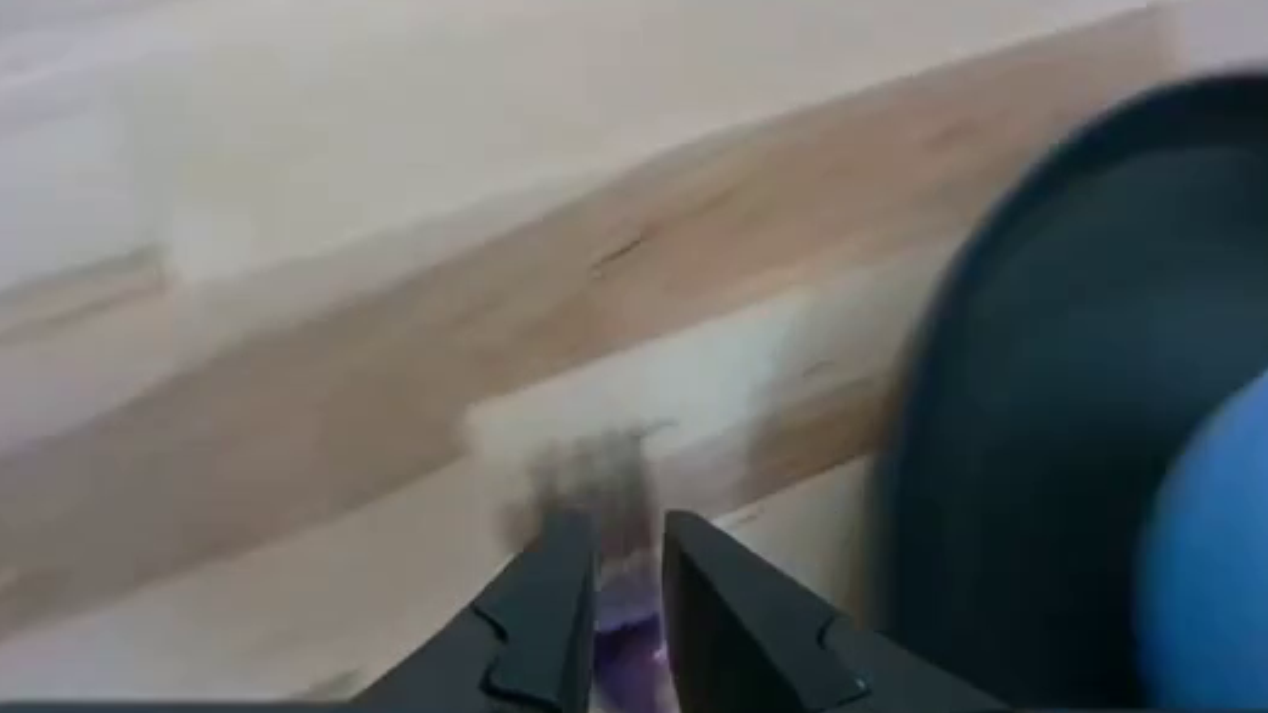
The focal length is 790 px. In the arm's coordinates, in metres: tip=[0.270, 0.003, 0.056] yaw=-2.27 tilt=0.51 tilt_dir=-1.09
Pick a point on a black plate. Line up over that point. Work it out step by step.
Black plate: pixel (1142, 281)
Spot straight below the gripper: (544, 534)
Error right in the picture ≈ 0.159 m
Error up in the picture ≈ 0.066 m
Picture right, in the arm's axes = (cos(yaw), sin(yaw)) = (cos(-2.27), sin(-2.27)) = (-0.644, -0.765)
Picture up, in the arm's axes = (-sin(yaw), cos(yaw)) = (0.765, -0.644)
Move = error right × picture right + error up × picture up = 0.159 × (-0.644, -0.765) + 0.066 × (0.765, -0.644) = (-0.052, -0.164) m
Target = tip + move = (0.270, 0.003) + (-0.052, -0.164) = (0.218, -0.161) m
Distance to move = √((-0.052)² + (-0.164)²) = 0.172 m
Lined up before moving (within 0.02 m)? 0.172 ≥ 0.02, so no
